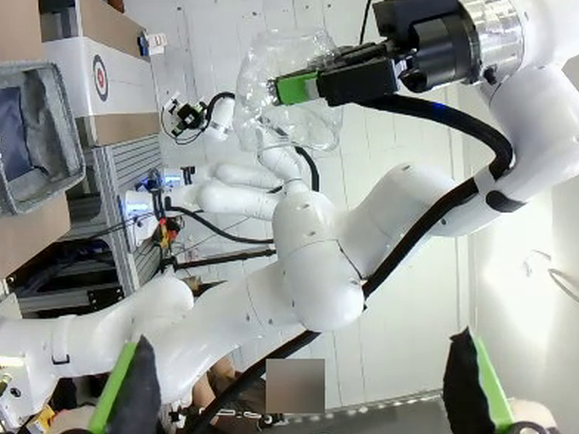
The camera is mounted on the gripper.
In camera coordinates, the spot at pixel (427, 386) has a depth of 14 ft.
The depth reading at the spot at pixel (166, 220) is 8 ft.
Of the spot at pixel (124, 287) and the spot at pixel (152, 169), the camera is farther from the spot at pixel (152, 169).
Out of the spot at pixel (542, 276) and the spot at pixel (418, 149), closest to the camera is the spot at pixel (542, 276).
